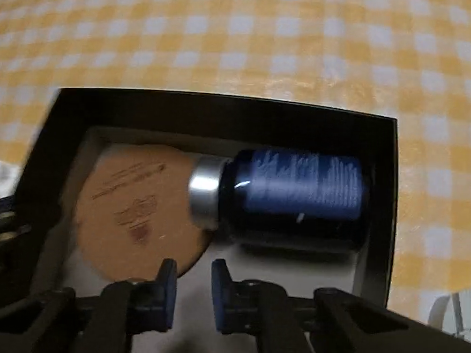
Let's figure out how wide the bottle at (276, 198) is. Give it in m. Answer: The width across the bottle at (276, 198) works out to 0.050 metres.
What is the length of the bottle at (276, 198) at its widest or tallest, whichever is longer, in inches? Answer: Measured along its longest side, the bottle at (276, 198) is about 3.6 inches.
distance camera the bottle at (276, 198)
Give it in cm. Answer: Measured from the camera, the bottle at (276, 198) is 16.5 centimetres away.
